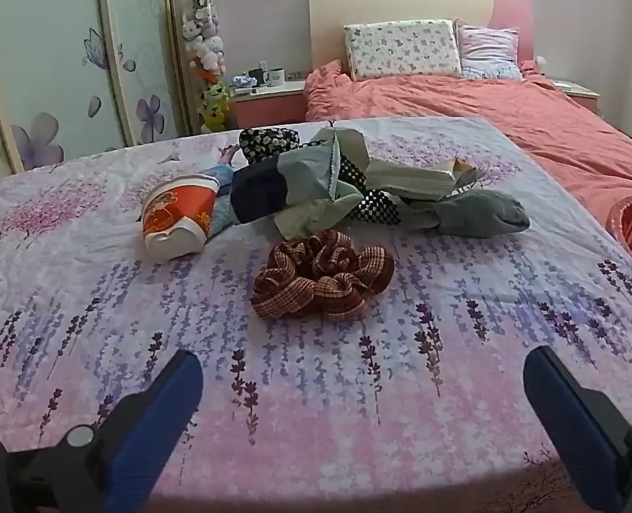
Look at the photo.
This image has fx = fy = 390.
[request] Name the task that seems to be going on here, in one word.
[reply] Tidying
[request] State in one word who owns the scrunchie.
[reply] Unknown
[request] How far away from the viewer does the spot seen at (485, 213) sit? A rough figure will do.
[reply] about 0.3 metres
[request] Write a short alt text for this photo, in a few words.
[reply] Gripper facing assorted items in a bedroom
